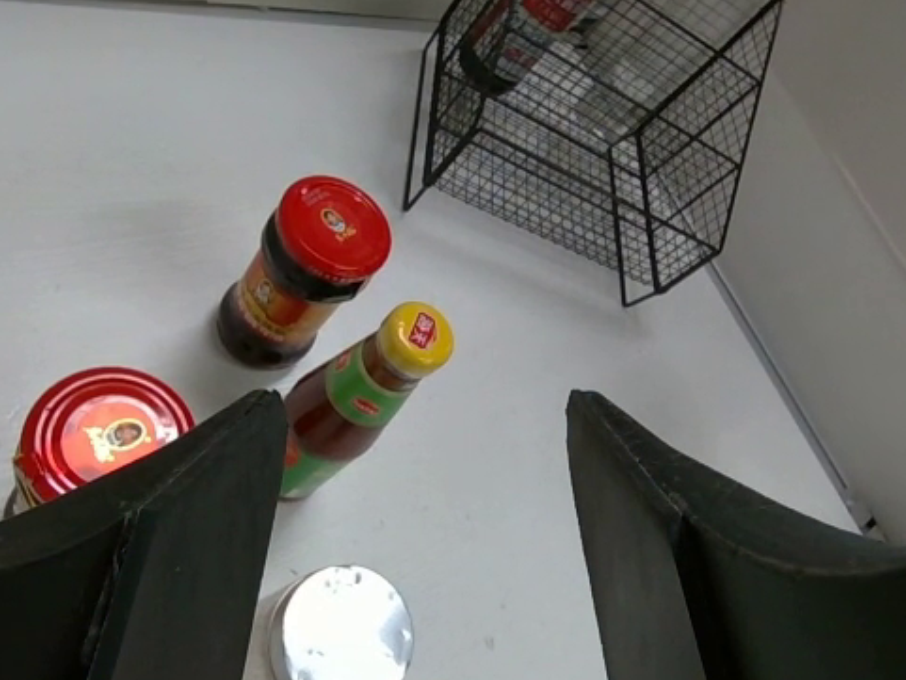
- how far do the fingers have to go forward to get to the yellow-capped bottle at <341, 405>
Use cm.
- 11.3 centimeters.
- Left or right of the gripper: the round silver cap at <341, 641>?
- Left.
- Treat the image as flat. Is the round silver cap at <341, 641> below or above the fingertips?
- Below.
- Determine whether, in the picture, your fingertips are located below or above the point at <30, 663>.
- Above.
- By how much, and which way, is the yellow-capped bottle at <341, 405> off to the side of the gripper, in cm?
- 4.8 centimeters left.
